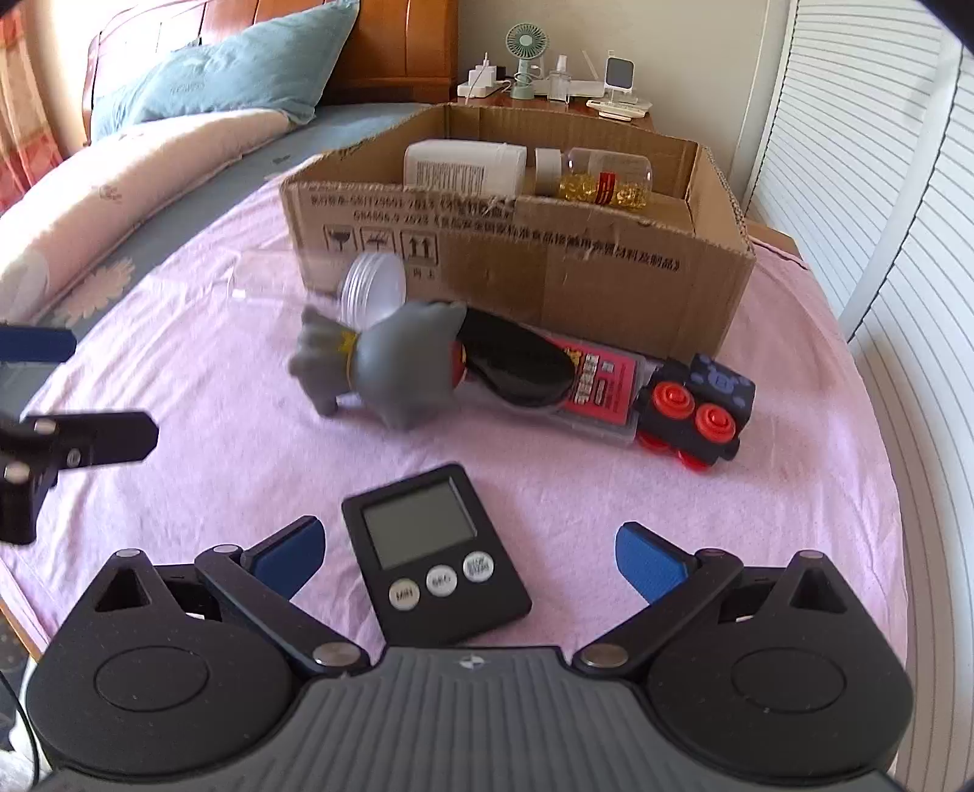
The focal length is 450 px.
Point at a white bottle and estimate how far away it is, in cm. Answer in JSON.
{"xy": [466, 168], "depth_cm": 28.5}
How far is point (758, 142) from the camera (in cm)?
90.1
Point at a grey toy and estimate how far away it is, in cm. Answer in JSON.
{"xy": [384, 366], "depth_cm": 18.1}
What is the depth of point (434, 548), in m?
0.16
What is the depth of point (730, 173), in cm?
102.1
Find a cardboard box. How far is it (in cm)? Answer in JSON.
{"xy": [548, 262], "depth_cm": 20.7}
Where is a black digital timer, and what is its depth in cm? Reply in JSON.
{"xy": [436, 555], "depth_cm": 15.9}
